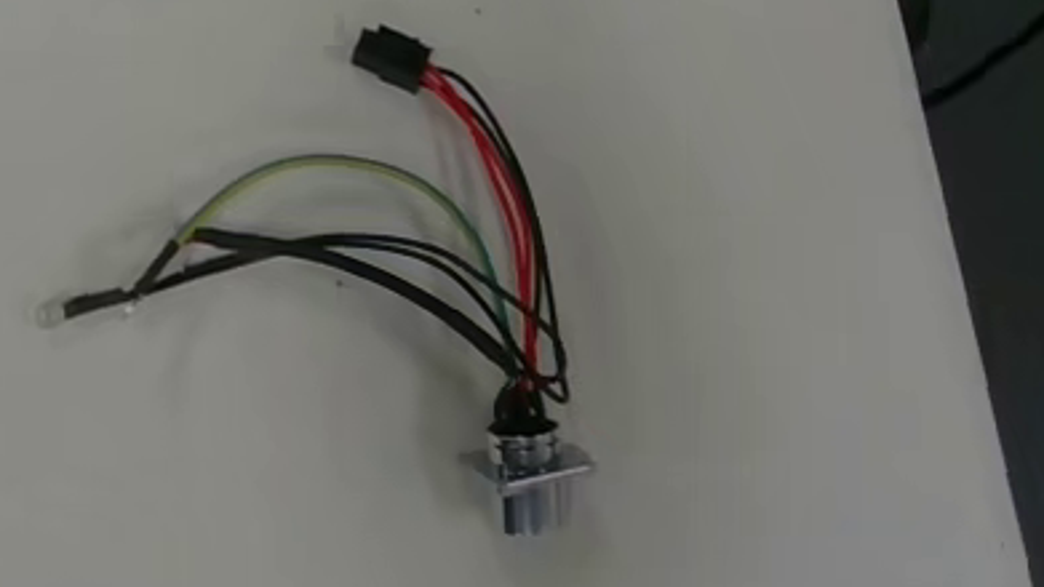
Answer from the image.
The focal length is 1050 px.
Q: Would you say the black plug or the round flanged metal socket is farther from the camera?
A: black plug
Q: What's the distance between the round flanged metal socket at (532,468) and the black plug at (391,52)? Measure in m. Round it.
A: 0.14
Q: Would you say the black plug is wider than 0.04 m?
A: no
